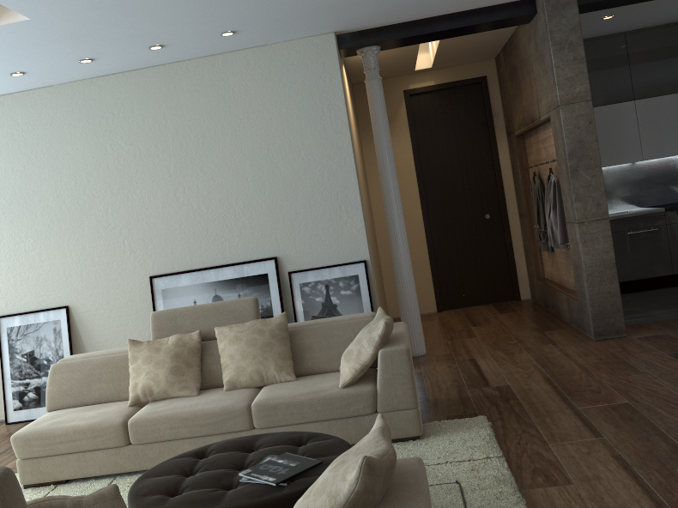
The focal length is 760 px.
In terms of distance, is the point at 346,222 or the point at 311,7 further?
the point at 346,222

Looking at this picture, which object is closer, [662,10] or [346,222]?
[346,222]

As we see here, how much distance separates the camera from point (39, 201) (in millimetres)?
6886

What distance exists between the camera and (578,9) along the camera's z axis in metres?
6.93

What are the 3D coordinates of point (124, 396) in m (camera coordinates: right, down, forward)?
(-1.48, 0.98, 5.19)

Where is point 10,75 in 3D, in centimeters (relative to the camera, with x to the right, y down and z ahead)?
(-271, -148, 616)

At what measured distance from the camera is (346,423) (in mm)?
4577

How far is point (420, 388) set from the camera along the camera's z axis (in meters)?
5.90

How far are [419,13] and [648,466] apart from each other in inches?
165

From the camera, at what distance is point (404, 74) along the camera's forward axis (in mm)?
9419

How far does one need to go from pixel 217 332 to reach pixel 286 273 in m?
1.66

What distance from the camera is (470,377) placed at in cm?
602

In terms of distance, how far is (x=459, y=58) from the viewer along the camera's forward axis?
8.99m

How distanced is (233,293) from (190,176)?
3.70ft

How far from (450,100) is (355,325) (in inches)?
202

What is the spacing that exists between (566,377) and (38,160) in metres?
4.91

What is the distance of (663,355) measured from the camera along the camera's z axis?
227 inches

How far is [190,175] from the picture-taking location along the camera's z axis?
22.2ft

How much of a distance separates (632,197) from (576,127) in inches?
134

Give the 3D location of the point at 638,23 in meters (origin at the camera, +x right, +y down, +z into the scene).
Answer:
(3.36, -2.59, 8.67)

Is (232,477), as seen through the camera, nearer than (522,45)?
Yes

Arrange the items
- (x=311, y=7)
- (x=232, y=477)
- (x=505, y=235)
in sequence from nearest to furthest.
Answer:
1. (x=232, y=477)
2. (x=311, y=7)
3. (x=505, y=235)

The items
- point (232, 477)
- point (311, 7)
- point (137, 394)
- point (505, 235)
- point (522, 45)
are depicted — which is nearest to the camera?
point (232, 477)
